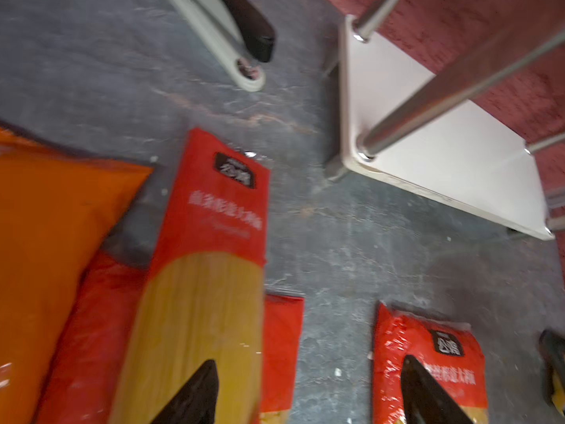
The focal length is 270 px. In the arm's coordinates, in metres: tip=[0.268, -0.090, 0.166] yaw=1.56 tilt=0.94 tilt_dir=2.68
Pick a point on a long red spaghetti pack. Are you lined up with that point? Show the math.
Long red spaghetti pack: at (212, 238)
Spot straight below the gripper: (231, 352)
Offset right in the image ≈ -0.018 m
Offset up in the image ≈ 0.070 m
Image right, in the arm's axes = (cos(yaw), sin(yaw)) = (cos(1.56), sin(1.56)) = (0.011, 1.000)
Image up, in the arm's axes = (-sin(yaw), cos(yaw)) = (-1.000, 0.011)
Move = offset right × image right + offset up × image up = -0.018 × (0.011, 1.000) + 0.070 × (-1.000, 0.011) = (-0.070, -0.017) m
New position = tip + move = (0.268, -0.090) + (-0.070, -0.017) = (0.198, -0.107) m
Distance to move = √((-0.070)² + (-0.017)²) = 0.072 m
Lined up (within 0.02 m)? 0.072 ≥ 0.02, so no
